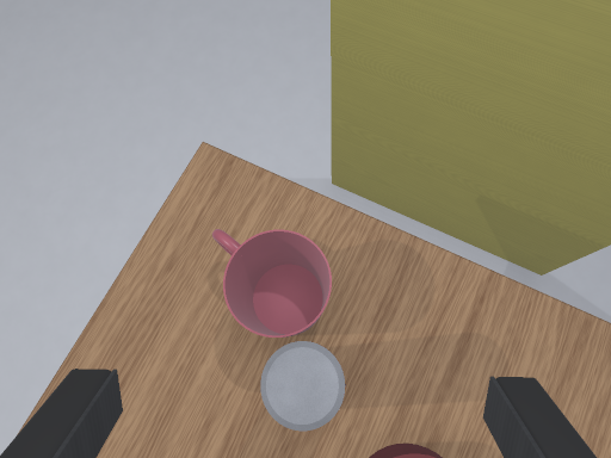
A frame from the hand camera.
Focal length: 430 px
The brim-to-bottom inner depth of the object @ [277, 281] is 8.5 centimeters.
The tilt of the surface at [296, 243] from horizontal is 85 deg.
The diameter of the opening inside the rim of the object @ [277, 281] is 8.1 centimeters.
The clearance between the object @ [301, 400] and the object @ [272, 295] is 0.8 centimeters.
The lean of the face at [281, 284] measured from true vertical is 90 deg.
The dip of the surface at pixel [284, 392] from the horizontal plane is 0 deg.
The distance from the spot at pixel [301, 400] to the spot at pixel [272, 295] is 16.0 centimeters.
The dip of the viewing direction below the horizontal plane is 72 deg.
